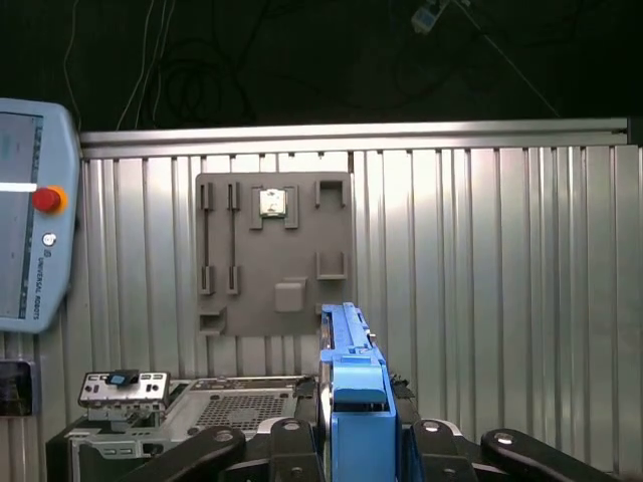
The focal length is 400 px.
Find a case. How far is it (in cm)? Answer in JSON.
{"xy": [201, 406], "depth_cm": 44.4}
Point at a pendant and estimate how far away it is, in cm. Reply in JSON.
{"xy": [30, 212], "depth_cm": 50.1}
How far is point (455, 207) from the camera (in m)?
0.539
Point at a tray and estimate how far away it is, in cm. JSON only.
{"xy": [271, 250], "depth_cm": 52.9}
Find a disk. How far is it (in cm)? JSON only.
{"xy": [353, 387], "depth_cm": 13.2}
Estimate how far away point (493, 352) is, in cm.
54.1
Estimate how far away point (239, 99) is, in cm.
135.2
